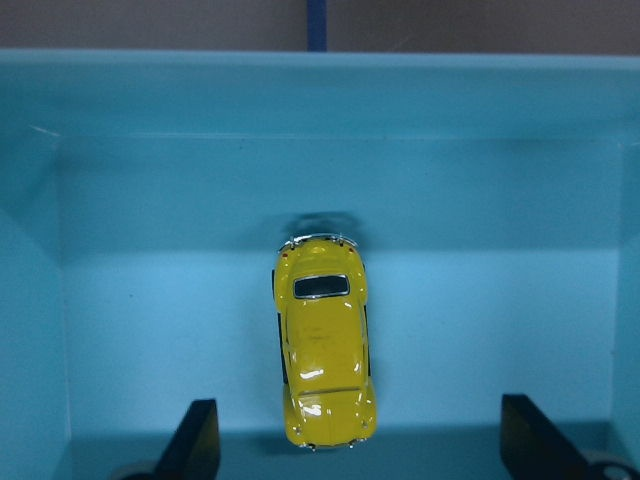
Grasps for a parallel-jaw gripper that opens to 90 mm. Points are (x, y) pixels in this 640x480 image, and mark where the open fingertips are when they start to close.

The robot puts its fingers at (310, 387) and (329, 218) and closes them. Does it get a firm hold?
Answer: No

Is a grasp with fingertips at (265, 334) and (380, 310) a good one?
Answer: Yes

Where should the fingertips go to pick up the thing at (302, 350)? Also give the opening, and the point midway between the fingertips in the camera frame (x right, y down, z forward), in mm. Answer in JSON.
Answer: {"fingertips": [[259, 336], [383, 324]], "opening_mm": 63, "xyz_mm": [-2, 47, 234]}

